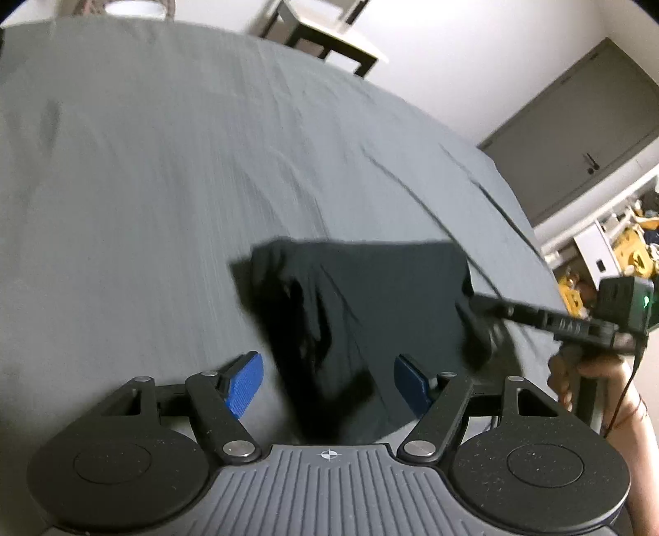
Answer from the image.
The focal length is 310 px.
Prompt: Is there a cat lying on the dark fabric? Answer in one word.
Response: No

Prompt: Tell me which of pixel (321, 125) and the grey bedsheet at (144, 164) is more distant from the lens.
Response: pixel (321, 125)

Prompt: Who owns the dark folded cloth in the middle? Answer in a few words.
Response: The photo can't tell.

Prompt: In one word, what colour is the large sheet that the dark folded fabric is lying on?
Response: Grey

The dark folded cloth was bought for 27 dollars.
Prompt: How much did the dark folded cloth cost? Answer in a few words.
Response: 27 dollars

